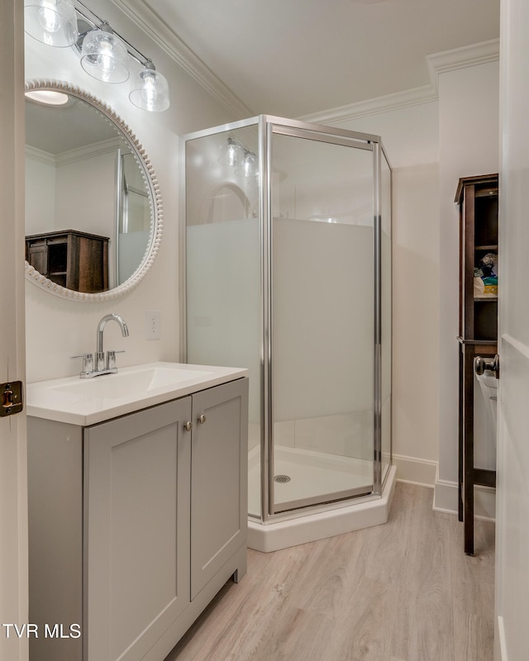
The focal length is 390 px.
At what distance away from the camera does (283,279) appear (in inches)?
76.7

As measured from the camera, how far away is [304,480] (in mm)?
2117

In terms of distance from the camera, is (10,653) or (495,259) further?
(495,259)

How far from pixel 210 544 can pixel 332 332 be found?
3.75 feet

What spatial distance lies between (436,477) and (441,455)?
230 mm

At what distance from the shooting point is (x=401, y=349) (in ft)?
8.57

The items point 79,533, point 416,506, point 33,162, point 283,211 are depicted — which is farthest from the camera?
point 416,506

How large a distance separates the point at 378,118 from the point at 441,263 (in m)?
1.15

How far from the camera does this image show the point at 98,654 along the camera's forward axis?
0.98 m

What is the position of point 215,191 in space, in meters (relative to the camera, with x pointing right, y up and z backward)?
(-0.26, 0.74, -2.07)

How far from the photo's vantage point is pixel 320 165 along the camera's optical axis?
2041 mm

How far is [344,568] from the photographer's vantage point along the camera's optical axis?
1.73 meters

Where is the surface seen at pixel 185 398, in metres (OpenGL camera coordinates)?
(-0.26, -0.22, -1.29)

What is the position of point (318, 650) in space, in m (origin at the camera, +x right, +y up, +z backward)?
(0.18, -1.06, -1.30)

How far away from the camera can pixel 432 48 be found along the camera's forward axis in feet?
6.99

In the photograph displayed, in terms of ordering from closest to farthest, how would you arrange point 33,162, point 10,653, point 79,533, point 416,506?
point 10,653 → point 79,533 → point 33,162 → point 416,506

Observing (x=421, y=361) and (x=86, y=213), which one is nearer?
(x=86, y=213)

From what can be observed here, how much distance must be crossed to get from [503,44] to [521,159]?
0.53m

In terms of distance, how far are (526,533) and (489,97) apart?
2.35 meters

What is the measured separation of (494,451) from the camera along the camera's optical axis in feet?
6.98

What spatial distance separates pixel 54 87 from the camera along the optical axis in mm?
1424

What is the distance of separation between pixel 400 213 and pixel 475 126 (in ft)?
2.00

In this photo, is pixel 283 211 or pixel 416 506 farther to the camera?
pixel 416 506
